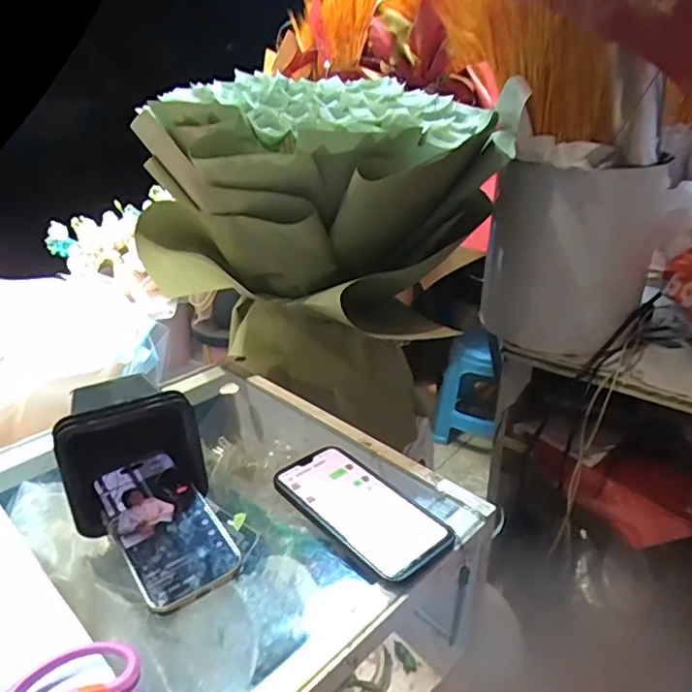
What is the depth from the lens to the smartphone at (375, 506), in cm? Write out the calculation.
Edges: (290, 464), (429, 565)
Physical size parallel to the image plane ≈ 14.6 cm
Apparent size = √((429 − 290)² + (565 − 464)²) = 172 px
Focal length ≈ 570 px
Depth = focal length × physical size ÷ apparent size = 570 × 14.6 ÷ 172 = 48.4 cm
